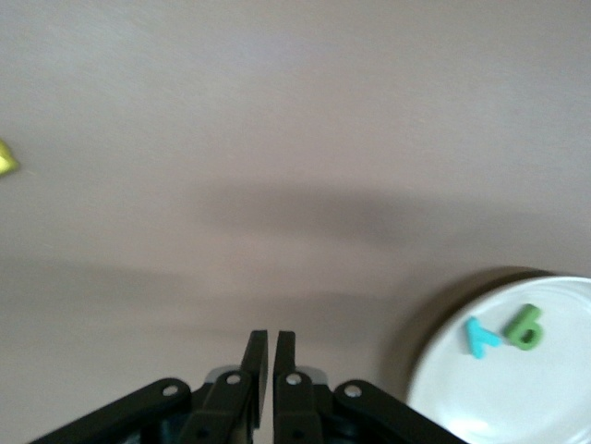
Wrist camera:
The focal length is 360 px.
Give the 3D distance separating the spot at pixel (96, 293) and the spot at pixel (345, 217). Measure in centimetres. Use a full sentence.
distance from the spot at pixel (96, 293) to the spot at pixel (345, 217) is roughly 17.5cm
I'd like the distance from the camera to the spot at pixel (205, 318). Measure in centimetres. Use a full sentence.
The distance between the camera and the spot at pixel (205, 318) comes out to 24.9cm.
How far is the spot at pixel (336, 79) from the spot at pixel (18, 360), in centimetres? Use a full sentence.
Going straight from the spot at pixel (336, 79) to the spot at pixel (18, 360) covers 28.5cm.
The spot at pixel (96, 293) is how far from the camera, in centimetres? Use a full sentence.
Measured from the camera, the spot at pixel (96, 293) is 23.8cm away.
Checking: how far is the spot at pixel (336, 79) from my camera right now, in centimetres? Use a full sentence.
Measured from the camera, the spot at pixel (336, 79) is 21.7cm away.
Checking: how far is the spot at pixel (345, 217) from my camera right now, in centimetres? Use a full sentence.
Along the camera's viewing axis, the spot at pixel (345, 217) is 24.0cm out.
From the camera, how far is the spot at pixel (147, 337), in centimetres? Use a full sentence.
The spot at pixel (147, 337) is at a depth of 24.9cm.
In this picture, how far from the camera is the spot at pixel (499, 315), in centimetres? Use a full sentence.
The spot at pixel (499, 315) sits 26.2cm from the camera.
